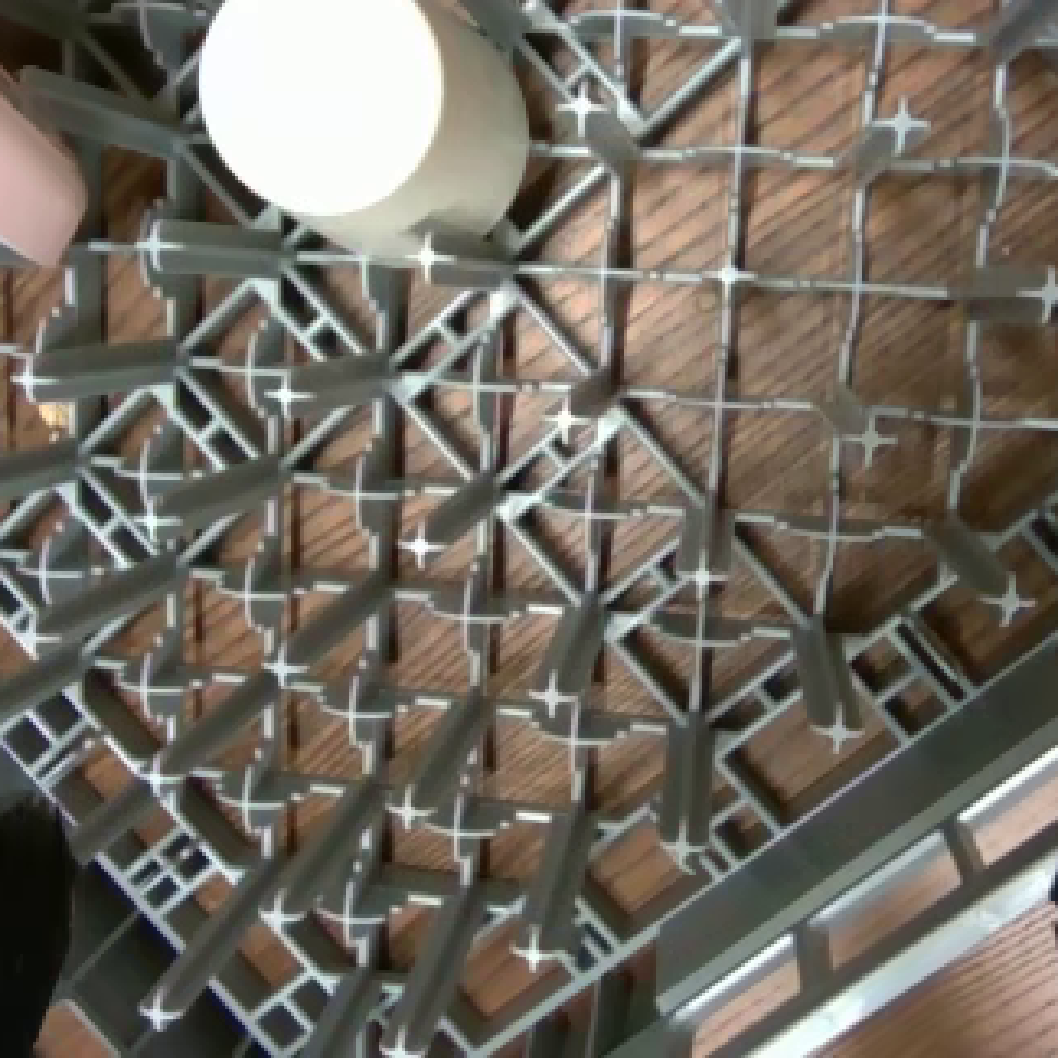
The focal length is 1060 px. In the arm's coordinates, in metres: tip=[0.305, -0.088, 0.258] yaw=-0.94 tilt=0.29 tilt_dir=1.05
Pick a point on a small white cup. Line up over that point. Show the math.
Small white cup: pixel (364, 112)
Going straight down, the gripper lands at: (663, 450)
Error right in the image ≈ -0.066 m
Error up in the image ≈ 0.090 m
Image right, in the arm's axes = (cos(yaw), sin(yaw)) = (cos(-0.94), sin(-0.94)) = (0.590, -0.808)
Image up, in the arm's axes = (-sin(yaw), cos(yaw)) = (0.808, 0.590)
Move = error right × image right + error up × image up = -0.066 × (0.590, -0.808) + 0.090 × (0.808, 0.590) = (0.034, 0.106) m
Target = tip + move = (0.305, -0.088) + (0.034, 0.106) = (0.339, 0.018) m
Distance to move = √(0.034² + 0.106²) = 0.111 m
Already lined up (within 0.02 m)? 0.111 ≥ 0.02, so no
